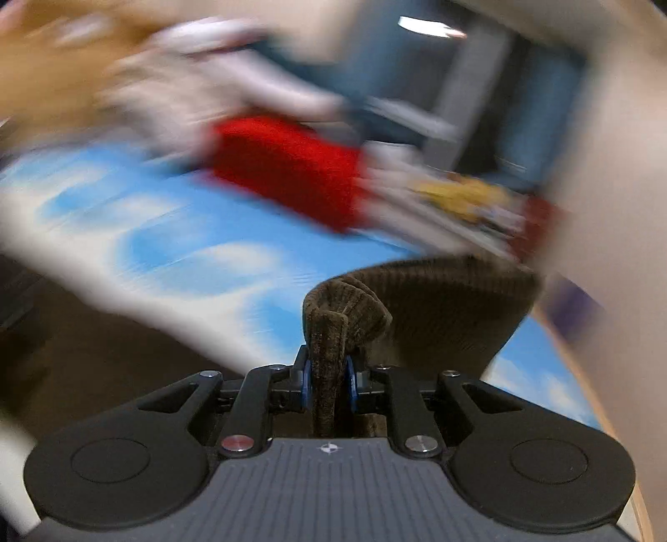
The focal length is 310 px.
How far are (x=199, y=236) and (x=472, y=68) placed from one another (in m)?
2.300

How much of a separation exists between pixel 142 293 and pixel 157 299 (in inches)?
1.28

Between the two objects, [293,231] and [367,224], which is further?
[367,224]

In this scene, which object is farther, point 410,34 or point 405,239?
point 410,34

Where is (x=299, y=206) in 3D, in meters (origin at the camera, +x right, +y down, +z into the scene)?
(-0.112, -0.243, 1.016)

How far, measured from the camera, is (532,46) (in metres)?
1.411

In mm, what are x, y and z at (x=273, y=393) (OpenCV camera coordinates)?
(-18, 34, 87)

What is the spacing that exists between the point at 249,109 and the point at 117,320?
36.27 inches

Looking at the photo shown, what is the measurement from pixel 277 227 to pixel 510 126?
1.822 metres

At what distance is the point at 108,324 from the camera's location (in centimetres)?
37.7

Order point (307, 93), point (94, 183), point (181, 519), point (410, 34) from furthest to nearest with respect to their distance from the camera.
point (410, 34) → point (307, 93) → point (94, 183) → point (181, 519)

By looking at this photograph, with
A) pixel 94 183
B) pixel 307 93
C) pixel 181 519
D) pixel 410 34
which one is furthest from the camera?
pixel 410 34

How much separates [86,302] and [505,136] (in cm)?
233.3

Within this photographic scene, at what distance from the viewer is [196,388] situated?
80 millimetres

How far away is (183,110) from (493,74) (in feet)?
6.979

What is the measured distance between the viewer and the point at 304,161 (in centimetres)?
92.4

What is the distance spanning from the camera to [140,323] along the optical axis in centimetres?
41.2

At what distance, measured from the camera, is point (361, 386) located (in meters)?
0.094

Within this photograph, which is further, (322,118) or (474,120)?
(474,120)

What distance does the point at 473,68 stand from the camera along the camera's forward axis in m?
1.786

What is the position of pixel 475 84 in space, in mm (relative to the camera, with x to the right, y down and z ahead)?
(1071, -1468, 1835)

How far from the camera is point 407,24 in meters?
1.654

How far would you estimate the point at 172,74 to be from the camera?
915mm
